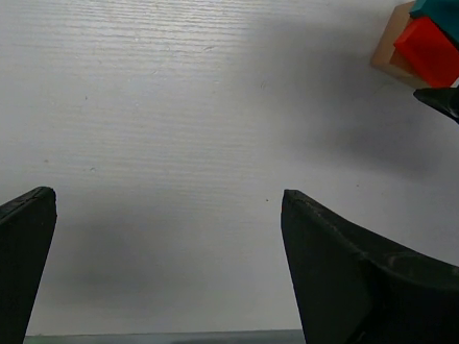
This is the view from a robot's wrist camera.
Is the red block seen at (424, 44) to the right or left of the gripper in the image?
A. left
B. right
B.
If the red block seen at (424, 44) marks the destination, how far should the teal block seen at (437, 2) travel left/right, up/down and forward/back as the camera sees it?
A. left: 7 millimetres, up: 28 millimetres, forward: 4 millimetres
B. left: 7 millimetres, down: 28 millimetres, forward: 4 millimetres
B.
